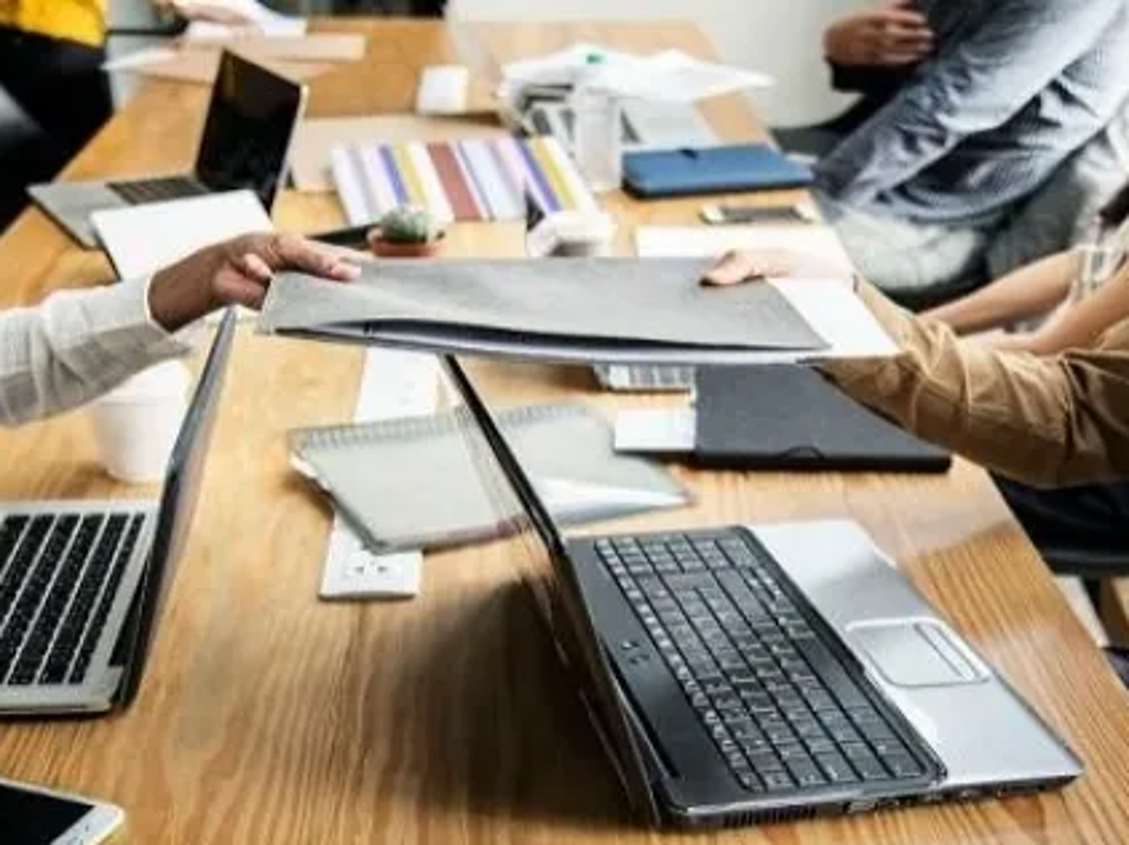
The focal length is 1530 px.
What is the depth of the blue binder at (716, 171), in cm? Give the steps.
Edge pixels: (622, 179), (808, 166)
True size across the view ~ 25.7 cm
Apparent size = sqrt((808 - 622)**2 + (179 - 166)**2) = 186 px
Depth = focal length * true size / apparent size = 1530 * 25.7 / 186 = 211.4 cm
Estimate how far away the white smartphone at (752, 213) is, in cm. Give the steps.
Edge pixels: (700, 217), (816, 214)
True size across the view ~ 15.0 cm
Apparent size = sqrt((816 - 700)**2 + (217 - 214)**2) = 116 px
Depth = focal length * true size / apparent size = 1530 * 15.0 / 116 = 197.8 cm
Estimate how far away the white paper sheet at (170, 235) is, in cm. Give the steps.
Edge pixels: (100, 247), (270, 220)
True size across the view ~ 20.9 cm
Apparent size = sqrt((270 - 100)**2 + (247 - 220)**2) = 172 px
Depth = focal length * true size / apparent size = 1530 * 20.9 / 172 = 185.9 cm
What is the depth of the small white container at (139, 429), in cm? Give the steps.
Edge pixels: (150, 366), (150, 483)
True size across the view ~ 9.7 cm
Apparent size = 483 - 366 = 117 px
Depth = focal length * true size / apparent size = 1530 * 9.7 / 117 = 126.8 cm
